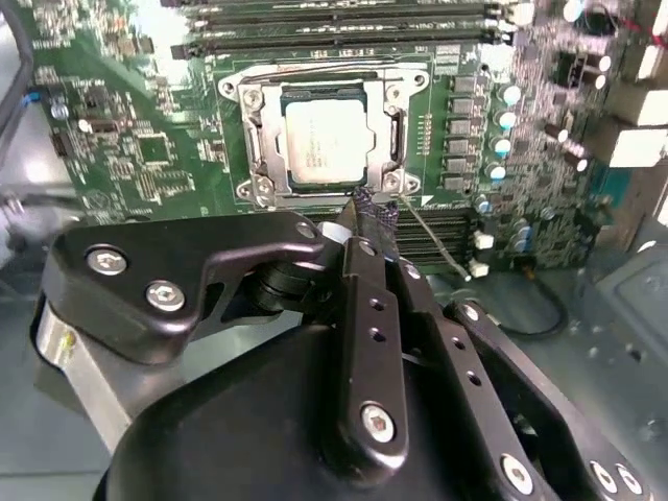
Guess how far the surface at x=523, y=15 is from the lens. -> 17.3cm
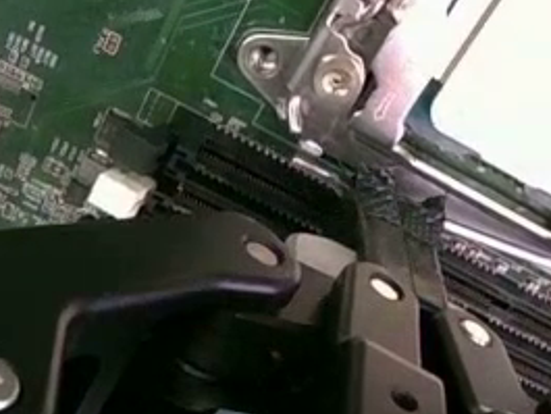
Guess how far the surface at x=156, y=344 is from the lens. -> 10.6cm
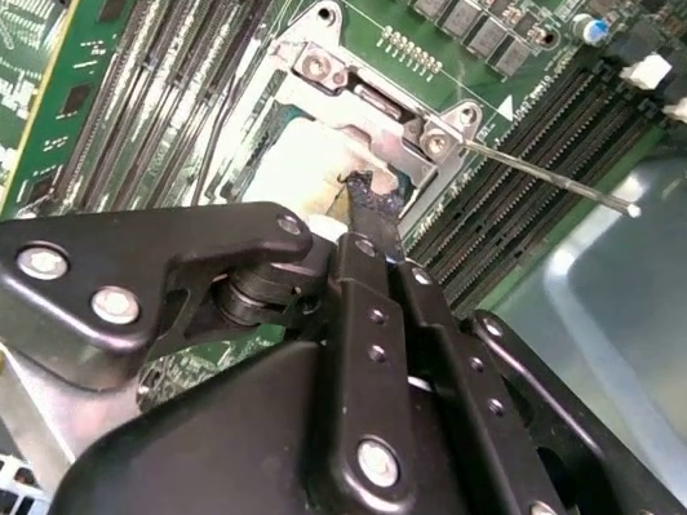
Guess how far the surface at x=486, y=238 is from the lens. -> 19.5cm
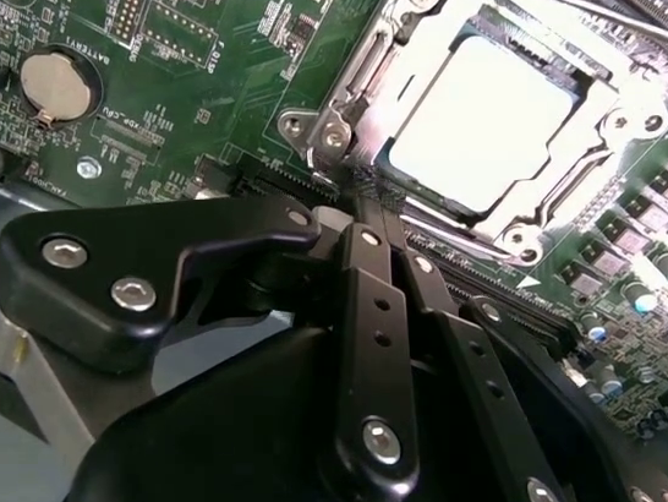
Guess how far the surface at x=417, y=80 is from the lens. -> 13.4cm
